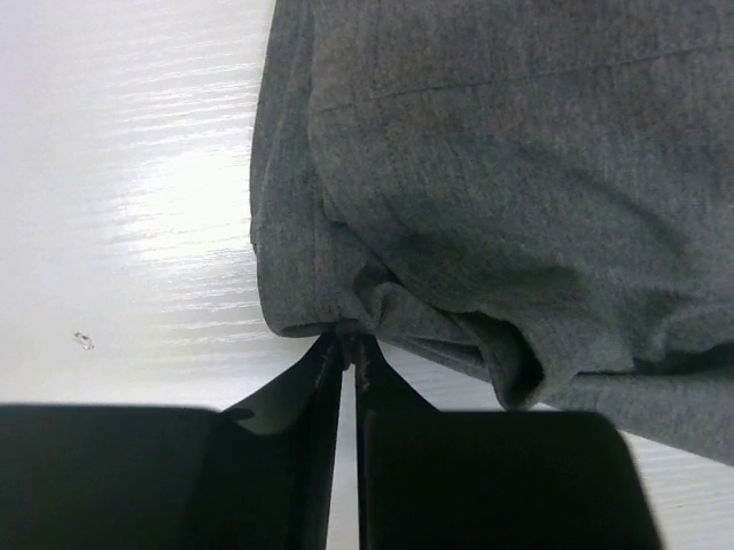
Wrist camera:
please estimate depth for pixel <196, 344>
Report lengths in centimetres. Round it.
The depth is 16 centimetres.
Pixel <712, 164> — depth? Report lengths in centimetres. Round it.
It's roughly 12 centimetres from the lens.
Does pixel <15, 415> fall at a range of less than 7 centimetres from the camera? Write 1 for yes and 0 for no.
1
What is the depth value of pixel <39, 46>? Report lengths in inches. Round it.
5 inches.
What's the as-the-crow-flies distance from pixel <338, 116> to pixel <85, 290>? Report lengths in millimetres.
About 105 millimetres.
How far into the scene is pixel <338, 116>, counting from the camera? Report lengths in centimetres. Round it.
That's 13 centimetres.
